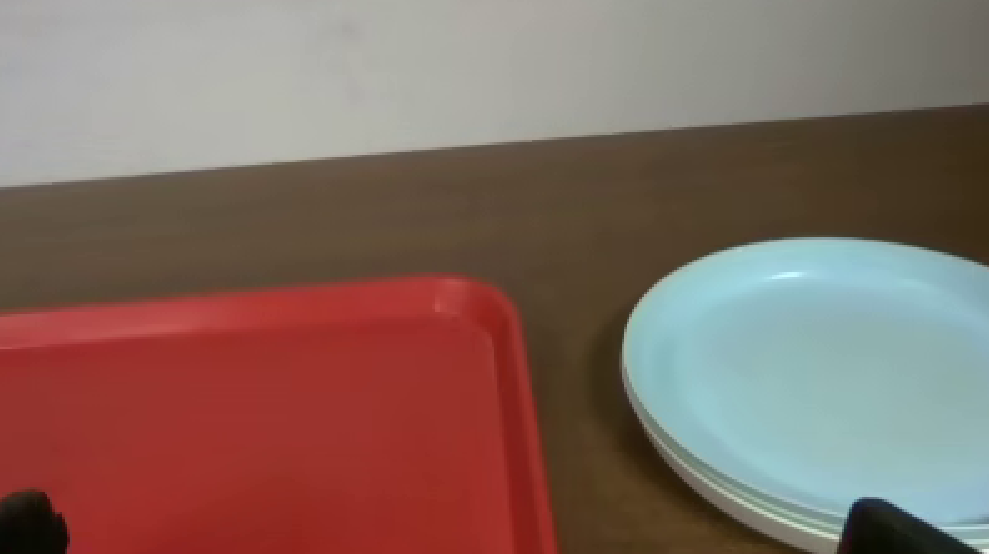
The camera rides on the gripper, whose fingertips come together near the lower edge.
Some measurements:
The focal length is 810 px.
Question: Give me the side offset to the tray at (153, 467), measured from the fingertips. Use a full sentence.
Answer: I need to move sideways to line up with the tray, and the move is 12.6 centimetres left.

Question: What forward advance puts the fingertips level with the plates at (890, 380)? Use a full sentence.
Answer: The along-axis distance from the fingertips to the plates works out to 21.3 centimetres.

Question: How far must I push the gripper forward so the fingertips line up with the tray? Use a full sentence.
Answer: Along the gripper's pointing direction, the tray lies ahead of the fingertips by 20.1 centimetres.

Question: Give the horizontal offset in the image from the fingertips to the plates. Use a full sentence.
Answer: The side-to-side move that centers the gripper on the plates is 18.5 centimetres right.

